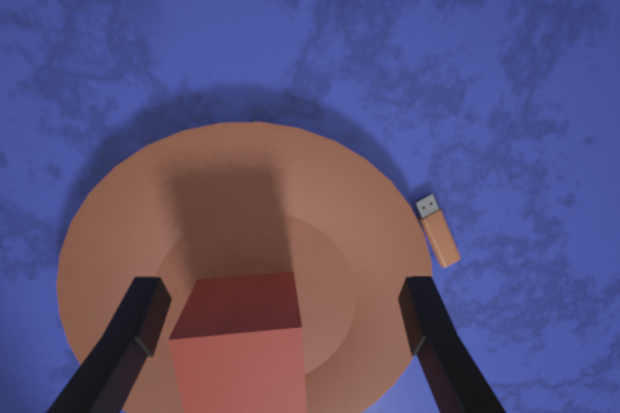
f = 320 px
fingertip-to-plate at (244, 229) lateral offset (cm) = left by 3
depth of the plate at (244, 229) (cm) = 20
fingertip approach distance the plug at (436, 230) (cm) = 8
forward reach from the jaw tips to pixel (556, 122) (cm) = 12
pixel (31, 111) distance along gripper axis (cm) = 10
